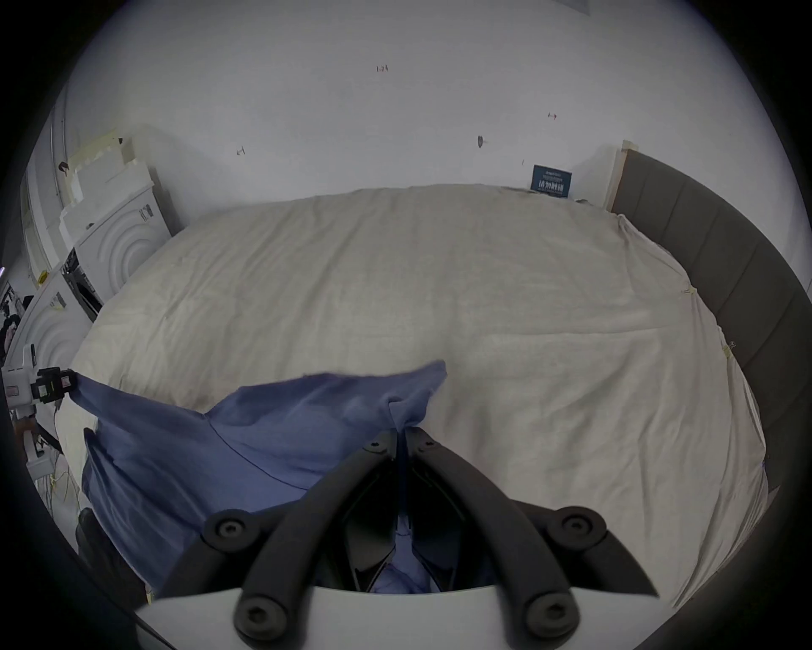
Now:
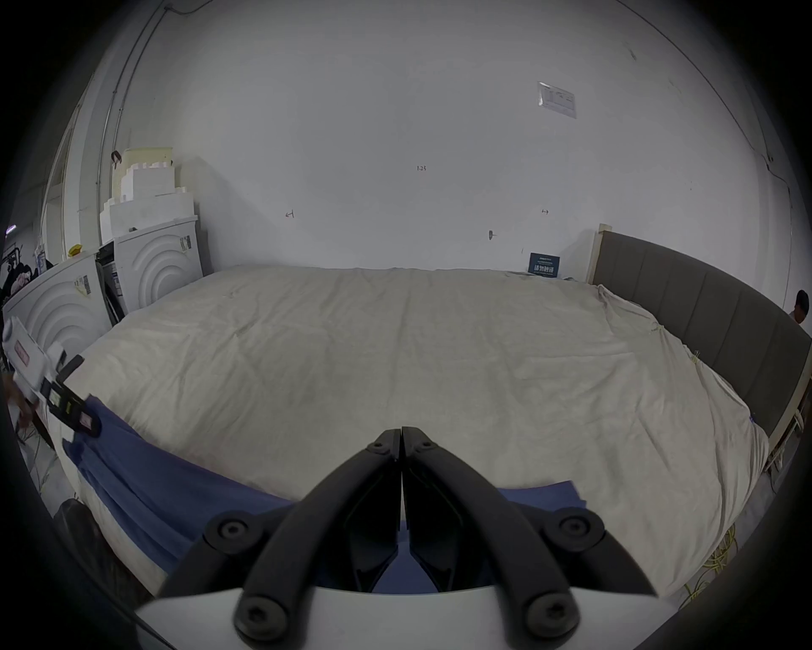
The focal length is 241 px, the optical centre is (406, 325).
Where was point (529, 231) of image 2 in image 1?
[532, 139]
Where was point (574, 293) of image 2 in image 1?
[586, 222]
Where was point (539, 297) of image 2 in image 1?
[537, 224]
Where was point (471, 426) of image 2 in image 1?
hidden
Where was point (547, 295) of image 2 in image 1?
[551, 222]
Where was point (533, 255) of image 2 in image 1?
[537, 168]
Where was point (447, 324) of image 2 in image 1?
[386, 273]
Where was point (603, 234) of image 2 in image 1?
[627, 153]
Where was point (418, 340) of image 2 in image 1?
[334, 304]
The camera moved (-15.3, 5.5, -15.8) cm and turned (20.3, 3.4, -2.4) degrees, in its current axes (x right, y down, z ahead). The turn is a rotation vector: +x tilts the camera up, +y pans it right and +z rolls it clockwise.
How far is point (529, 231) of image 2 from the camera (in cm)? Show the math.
In image 1: (532, 139)
Lens distortion: too large to triangulate
Estimated depth ~ 101.6 cm
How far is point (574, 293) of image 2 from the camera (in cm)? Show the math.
In image 1: (586, 222)
Lens distortion: too large to triangulate
Estimated depth ~ 80.5 cm
